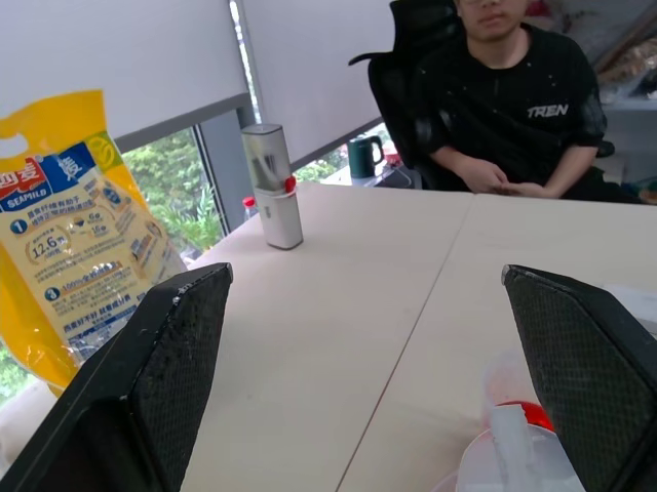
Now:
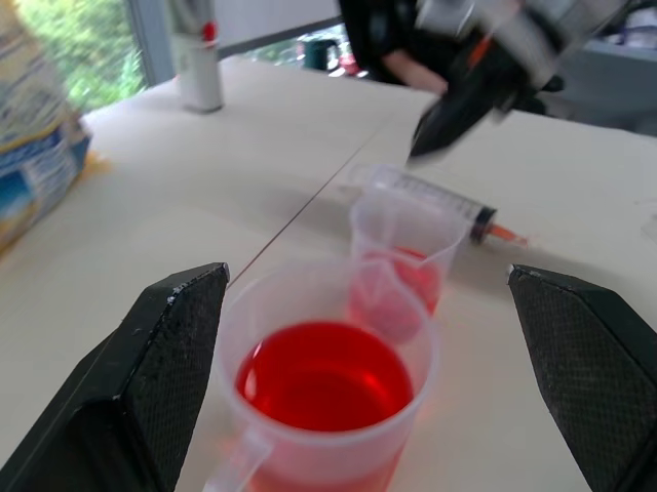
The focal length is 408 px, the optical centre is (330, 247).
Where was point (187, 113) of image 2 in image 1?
[271, 252]
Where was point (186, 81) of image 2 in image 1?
[269, 225]
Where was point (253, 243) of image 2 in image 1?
[369, 395]
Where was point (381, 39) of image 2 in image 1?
[428, 140]
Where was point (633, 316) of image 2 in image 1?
on the gripper
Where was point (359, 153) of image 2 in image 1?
[443, 275]
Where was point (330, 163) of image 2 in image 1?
[417, 291]
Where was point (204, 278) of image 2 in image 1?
on the gripper
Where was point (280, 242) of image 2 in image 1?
[395, 391]
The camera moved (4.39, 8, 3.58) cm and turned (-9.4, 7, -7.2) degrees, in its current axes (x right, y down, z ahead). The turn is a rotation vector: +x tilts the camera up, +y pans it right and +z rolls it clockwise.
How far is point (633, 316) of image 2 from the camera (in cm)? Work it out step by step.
Match in image 1: it moves with the camera, so can't triangulate
Depth ≈ 6.9 cm
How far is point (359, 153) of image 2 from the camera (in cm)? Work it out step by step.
Match in image 1: (443, 275)
Lens distortion: small
Without the rotation = (443, 275) rotated by (9.4, -7, 7.2) degrees = (391, 219)
Parallax in y = 219 - 153 = 66 px
Pixels from centre = 219 - 247 = -28 px
Depth = (focal length × move down - pixels from centre × move ahead) / parallax = (408 × 8 - (-28) × 3.58) / 66 = (3264 - (-100.24)) / 66 = 3364.24 / 66 = 51.0 cm
